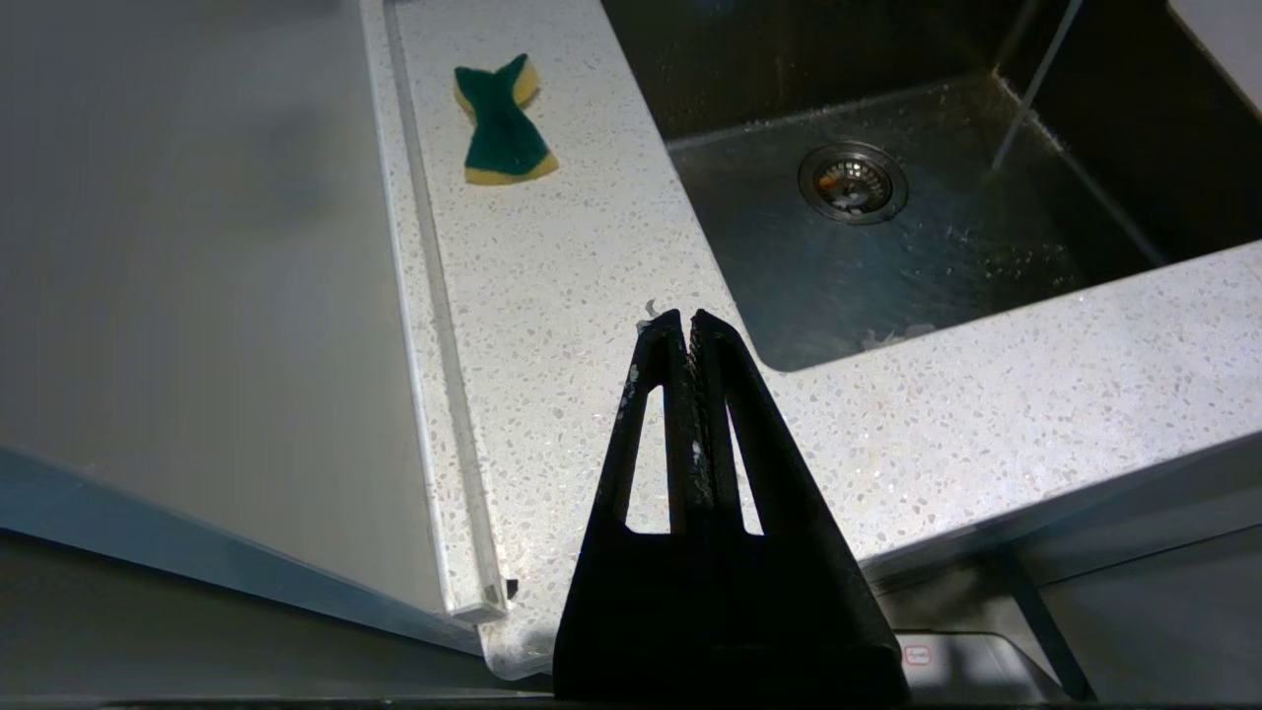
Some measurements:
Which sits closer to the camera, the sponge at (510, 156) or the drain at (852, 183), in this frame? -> sponge
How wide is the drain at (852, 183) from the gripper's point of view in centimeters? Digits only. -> 11.1
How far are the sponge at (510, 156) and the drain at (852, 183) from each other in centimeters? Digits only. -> 42.8
